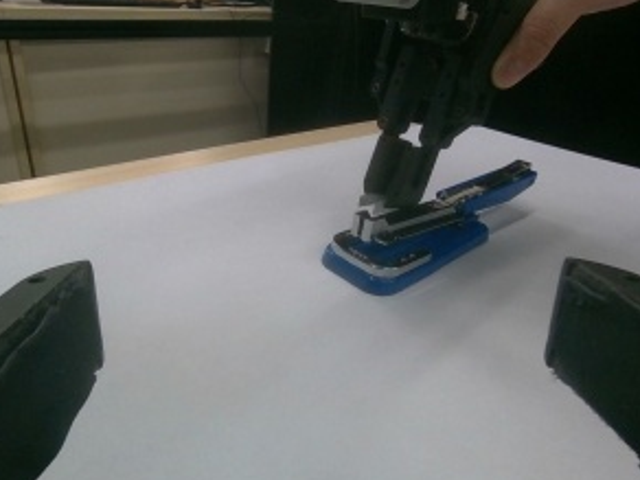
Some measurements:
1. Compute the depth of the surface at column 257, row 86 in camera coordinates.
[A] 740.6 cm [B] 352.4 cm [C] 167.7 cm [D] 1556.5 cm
C
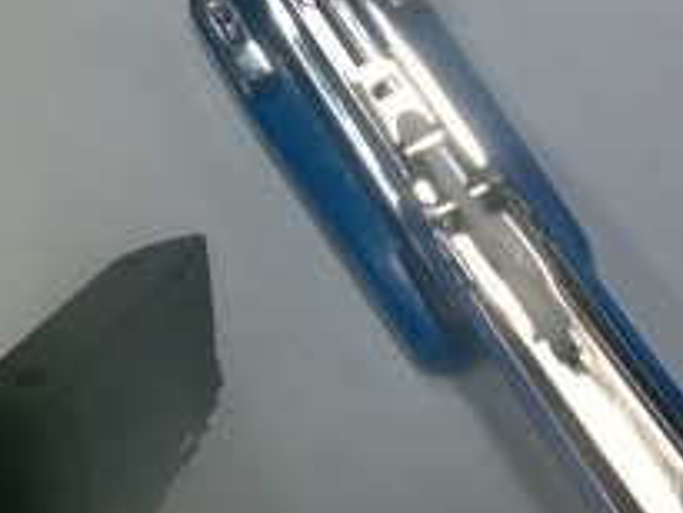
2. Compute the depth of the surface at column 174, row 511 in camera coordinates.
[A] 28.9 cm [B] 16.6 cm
B
